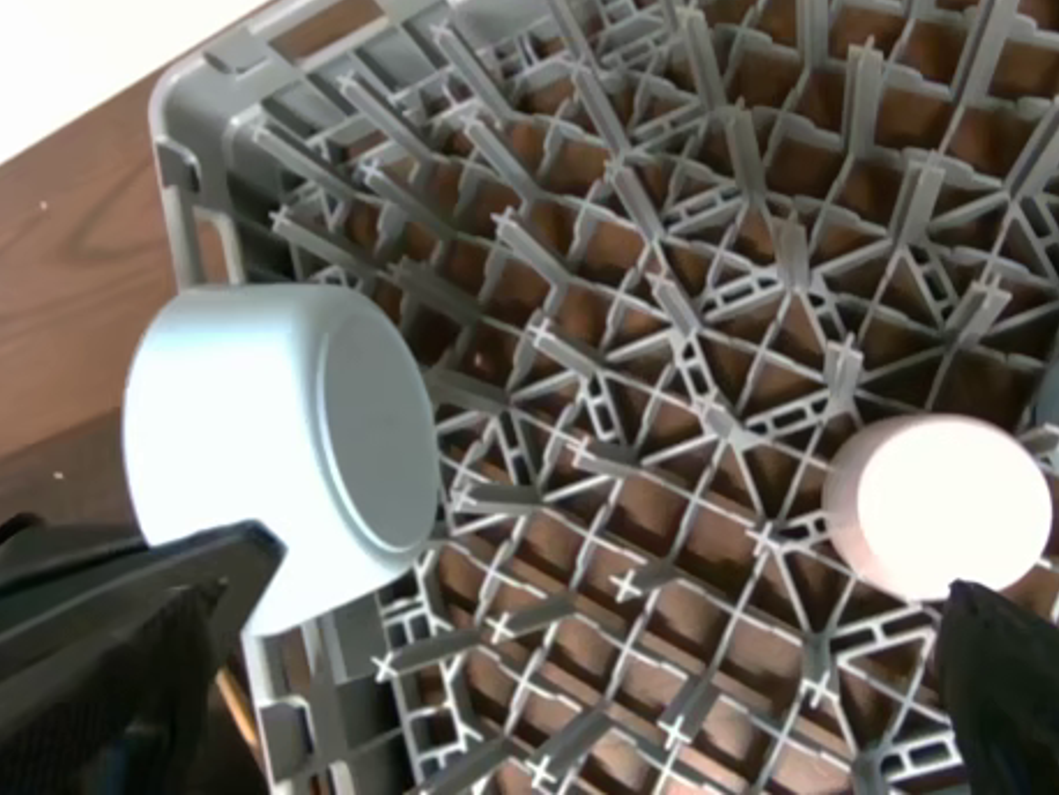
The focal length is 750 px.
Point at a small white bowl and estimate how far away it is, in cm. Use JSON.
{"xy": [276, 398], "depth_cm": 19.9}
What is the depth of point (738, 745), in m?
0.34
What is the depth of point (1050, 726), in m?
0.07
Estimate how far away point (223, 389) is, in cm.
20.0
